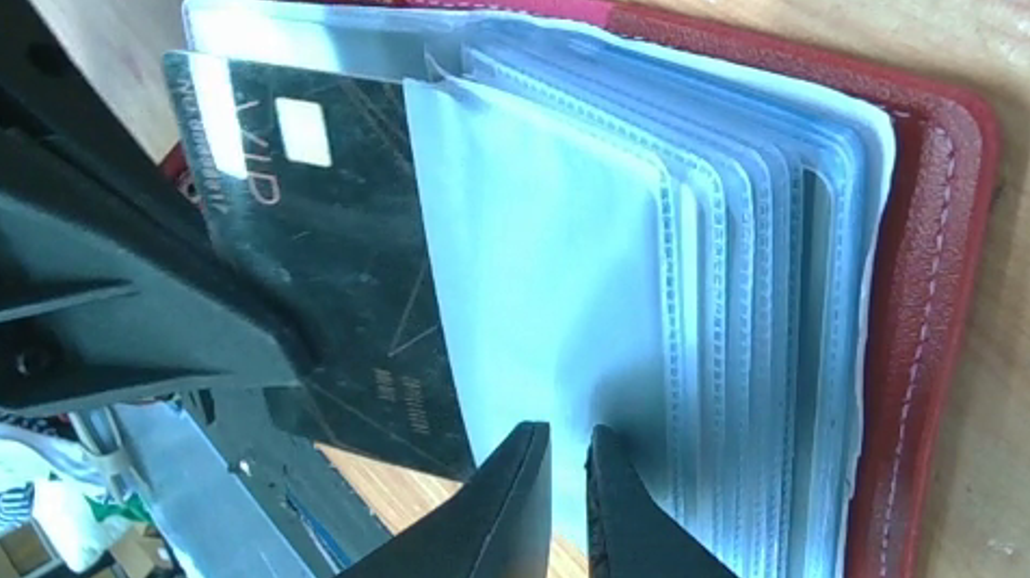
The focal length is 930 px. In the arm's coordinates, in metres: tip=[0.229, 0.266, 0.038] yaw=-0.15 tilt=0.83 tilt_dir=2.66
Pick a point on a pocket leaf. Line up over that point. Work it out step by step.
Pocket leaf: at (537, 286)
Going straight down, the gripper lands at: (575, 437)
Gap right in the image ≈ -0.008 m
Gap up in the image ≈ 0.025 m
Image right, in the arm's axes = (cos(yaw), sin(yaw)) = (cos(-0.15), sin(-0.15)) = (0.989, -0.149)
Image up, in the arm's axes = (-sin(yaw), cos(yaw)) = (0.149, 0.989)
Move = gap right · image right + gap up · image up = -0.008 · (0.989, -0.149) + 0.025 · (0.149, 0.989) = (-0.004, 0.026) m
Target = tip + move = (0.229, 0.266) + (-0.004, 0.026) = (0.225, 0.292) m
Distance to move = √((-0.004)² + 0.026²) = 0.026 m
Already lined up (within 0.02 m)? 0.026 ≥ 0.02, so no
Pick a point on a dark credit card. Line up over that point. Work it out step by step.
Dark credit card: at (329, 271)
Going straight down, the gripper lands at: (575, 437)
Gap right in the image ≈ -0.053 m
Gap up in the image ≈ 0.013 m
Image right, in the arm's axes = (cos(yaw), sin(yaw)) = (cos(-0.15), sin(-0.15)) = (0.989, -0.149)
Image up, in the arm's axes = (-sin(yaw), cos(yaw)) = (0.149, 0.989)
Move = gap right · image right + gap up · image up = -0.053 · (0.989, -0.149) + 0.013 · (0.149, 0.989) = (-0.050, 0.021) m
Target = tip + move = (0.229, 0.266) + (-0.050, 0.021) = (0.179, 0.287) m
Distance to move = √((-0.050)² + 0.021²) = 0.054 m
Already lined up (within 0.02 m)? 0.054 ≥ 0.02, so no
